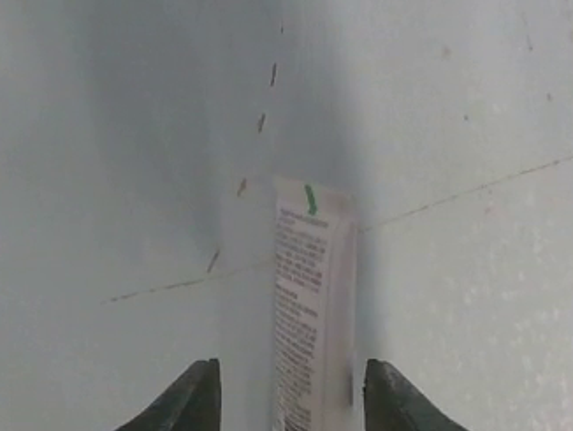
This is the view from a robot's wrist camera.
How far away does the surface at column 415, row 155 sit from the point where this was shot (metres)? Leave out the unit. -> 0.180
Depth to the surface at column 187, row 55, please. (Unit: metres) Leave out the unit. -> 0.183
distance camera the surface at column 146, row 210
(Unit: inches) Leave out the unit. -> 7.4
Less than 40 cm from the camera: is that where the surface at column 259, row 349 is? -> Yep.
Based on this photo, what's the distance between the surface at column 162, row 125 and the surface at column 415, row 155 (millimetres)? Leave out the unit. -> 65
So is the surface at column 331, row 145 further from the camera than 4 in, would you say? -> Yep.
